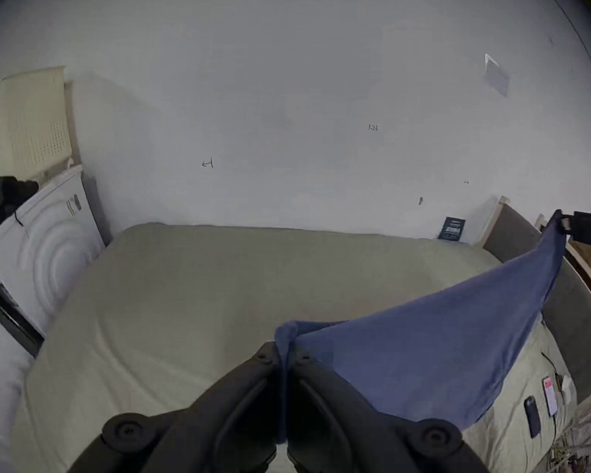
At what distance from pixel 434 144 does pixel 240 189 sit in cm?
87.6

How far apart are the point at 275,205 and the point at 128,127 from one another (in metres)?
0.735

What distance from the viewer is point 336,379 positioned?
7.4 centimetres

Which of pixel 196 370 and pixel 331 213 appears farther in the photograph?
pixel 331 213

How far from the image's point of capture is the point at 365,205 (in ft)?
3.103

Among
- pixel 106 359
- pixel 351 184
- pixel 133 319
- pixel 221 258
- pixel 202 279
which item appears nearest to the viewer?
pixel 106 359

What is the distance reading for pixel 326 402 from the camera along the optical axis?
60 millimetres

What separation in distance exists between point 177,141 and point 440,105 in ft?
3.599

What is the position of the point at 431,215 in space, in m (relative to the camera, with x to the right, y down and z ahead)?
(0.707, -0.118, 0.996)

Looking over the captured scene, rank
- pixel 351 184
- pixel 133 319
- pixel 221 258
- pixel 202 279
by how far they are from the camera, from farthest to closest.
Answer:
pixel 351 184 → pixel 221 258 → pixel 202 279 → pixel 133 319

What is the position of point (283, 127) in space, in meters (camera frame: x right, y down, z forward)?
(-0.040, -0.406, 0.750)

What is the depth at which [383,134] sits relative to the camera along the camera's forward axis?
77.8 cm

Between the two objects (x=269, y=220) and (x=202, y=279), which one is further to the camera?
(x=269, y=220)

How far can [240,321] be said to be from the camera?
1.695ft

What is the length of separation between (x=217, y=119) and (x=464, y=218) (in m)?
1.336

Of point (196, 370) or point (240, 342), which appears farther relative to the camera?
point (240, 342)

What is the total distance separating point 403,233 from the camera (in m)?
1.045

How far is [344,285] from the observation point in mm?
674

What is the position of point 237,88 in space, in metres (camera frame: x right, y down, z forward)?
(-0.198, -0.536, 0.652)

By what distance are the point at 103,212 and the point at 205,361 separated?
1002 millimetres

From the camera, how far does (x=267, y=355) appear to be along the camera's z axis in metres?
0.093

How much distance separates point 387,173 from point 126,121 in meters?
1.125

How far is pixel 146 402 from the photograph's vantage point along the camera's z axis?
0.290 metres
